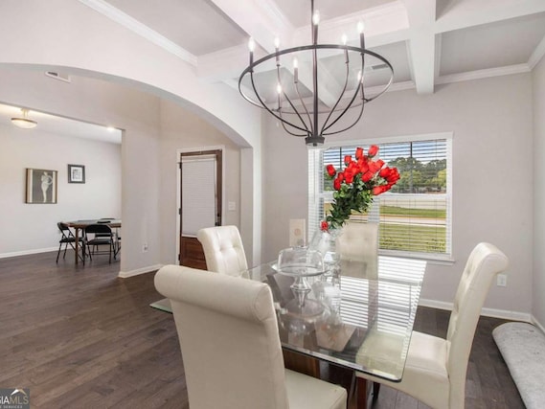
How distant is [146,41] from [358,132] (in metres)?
2.55

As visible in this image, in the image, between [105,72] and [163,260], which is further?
[163,260]

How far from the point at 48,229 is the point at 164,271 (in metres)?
7.63

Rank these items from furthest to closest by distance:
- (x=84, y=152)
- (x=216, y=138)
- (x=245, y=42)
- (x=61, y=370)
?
(x=84, y=152)
(x=216, y=138)
(x=245, y=42)
(x=61, y=370)

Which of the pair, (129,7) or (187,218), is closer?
(129,7)

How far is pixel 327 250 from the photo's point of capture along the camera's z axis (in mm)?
2157

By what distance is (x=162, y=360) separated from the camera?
7.61ft

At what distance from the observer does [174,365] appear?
2249mm

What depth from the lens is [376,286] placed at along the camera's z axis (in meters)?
1.97

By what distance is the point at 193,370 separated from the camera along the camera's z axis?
111 centimetres

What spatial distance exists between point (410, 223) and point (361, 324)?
2.50 m

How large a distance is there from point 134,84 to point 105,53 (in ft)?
1.10

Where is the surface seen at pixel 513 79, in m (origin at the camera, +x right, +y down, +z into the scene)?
(2.49, -1.29, 3.01)

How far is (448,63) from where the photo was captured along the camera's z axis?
2.97 meters

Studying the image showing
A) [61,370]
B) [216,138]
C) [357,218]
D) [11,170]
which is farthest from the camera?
[11,170]

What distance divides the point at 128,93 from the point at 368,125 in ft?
12.0

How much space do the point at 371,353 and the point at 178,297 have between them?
2.55 ft

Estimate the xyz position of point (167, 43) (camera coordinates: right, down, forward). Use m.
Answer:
(-0.96, -1.47, 2.69)

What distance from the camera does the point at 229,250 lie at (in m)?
2.40

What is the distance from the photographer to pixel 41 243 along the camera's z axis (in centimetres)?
681

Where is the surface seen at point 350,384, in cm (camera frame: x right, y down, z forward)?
(47, 109, 177)

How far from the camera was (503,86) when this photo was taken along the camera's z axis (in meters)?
3.05

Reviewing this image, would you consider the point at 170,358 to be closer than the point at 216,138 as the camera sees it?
Yes
